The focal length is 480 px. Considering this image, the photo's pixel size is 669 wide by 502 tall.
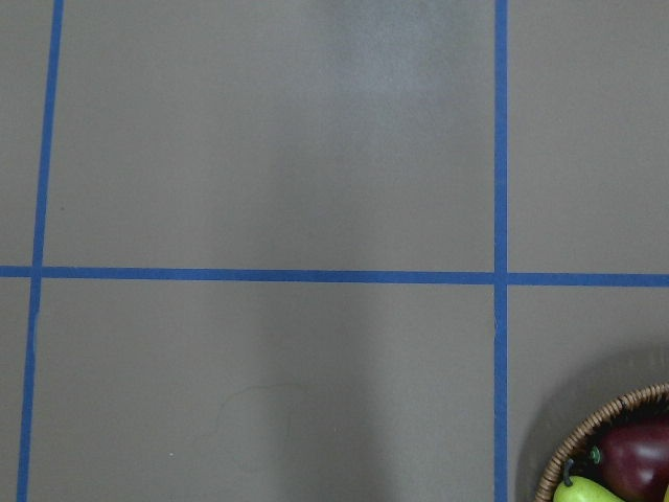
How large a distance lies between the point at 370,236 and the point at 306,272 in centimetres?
6.0

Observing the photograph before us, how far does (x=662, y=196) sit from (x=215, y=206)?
1.169 feet

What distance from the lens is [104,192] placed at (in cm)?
42.1

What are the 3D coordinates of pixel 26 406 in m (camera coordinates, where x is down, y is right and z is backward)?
(0.137, -0.269, -0.419)

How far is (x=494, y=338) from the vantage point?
0.380 meters

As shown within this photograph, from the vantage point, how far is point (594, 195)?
1.237 feet

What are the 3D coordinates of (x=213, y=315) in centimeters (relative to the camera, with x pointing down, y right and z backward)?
(5.5, -10.2, -40.5)

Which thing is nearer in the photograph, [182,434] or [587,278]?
[587,278]

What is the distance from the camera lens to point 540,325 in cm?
37.7

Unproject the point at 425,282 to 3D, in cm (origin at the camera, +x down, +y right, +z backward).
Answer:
(2.7, 7.3, -38.8)

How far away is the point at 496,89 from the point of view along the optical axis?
39.0 cm

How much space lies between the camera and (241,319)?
402mm

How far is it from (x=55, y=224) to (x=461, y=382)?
14.62 inches

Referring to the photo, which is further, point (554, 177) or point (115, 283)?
point (115, 283)

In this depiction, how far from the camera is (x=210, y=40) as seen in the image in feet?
1.373

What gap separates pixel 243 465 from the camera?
395 millimetres

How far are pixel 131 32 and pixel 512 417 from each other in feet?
1.500

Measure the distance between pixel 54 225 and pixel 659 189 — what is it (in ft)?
1.645

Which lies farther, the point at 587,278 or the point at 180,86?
the point at 180,86

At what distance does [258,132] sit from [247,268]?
11.6cm

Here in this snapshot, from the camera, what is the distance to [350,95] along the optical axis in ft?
1.321
